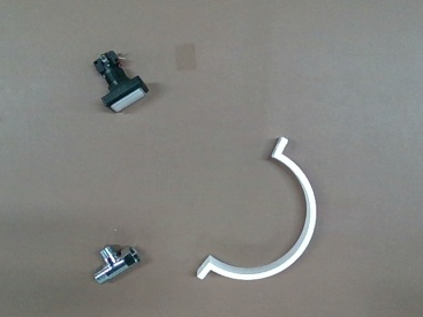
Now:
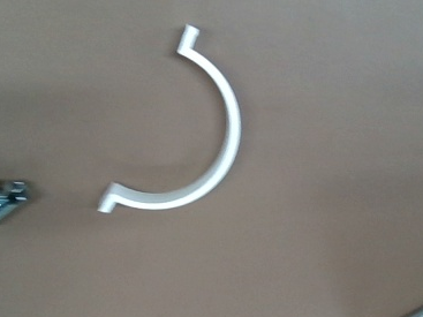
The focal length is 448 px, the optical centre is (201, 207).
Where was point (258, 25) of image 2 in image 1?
[334, 140]
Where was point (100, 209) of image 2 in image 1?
[196, 275]
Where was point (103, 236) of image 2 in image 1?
[194, 301]
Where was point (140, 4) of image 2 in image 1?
[245, 121]
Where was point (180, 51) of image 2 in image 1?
[273, 155]
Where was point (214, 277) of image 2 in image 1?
out of view
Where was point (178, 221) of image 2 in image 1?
[258, 294]
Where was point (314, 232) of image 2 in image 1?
[377, 315]
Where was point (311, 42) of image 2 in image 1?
[376, 154]
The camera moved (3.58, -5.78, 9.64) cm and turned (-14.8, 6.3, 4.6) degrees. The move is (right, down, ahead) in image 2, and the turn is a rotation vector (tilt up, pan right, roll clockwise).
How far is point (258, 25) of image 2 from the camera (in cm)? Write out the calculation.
In image 1: (334, 140)
Lens distortion: small
Corrected for the turn = (334, 140) rotated by (14.8, -6.3, -4.6) degrees = (279, 8)
Disparity in x = 279 − 258 = 21 px
Pixels from centre = 279 − 201 = 78 px
Depth = (focal length × move right − pixels from centre × move ahead) / disparity = (448 × 3.58 − 78 × 9.64) / 21 = (1603.84 − 751.92) / 21 = 851.92 / 21 = 40.6 cm
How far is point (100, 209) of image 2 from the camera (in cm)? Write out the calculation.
In image 1: (196, 275)
Lens distortion: small
Corrected for the turn = (196, 275) rotated by (14.8, -6.3, -4.6) degrees = (147, 161)
Disparity in y = 161 − 209 = -48 px
Pixels from centre = 161 − 207 = -46 px
Depth = (focal length × move down − pixels from centre × move ahead) / disparity = (448 × (-5.78) − (-46) × 9.64) / (-48) = (-2589.44 − (-443.44)) / (-48) = -2146 / (-48) = 44.7 cm
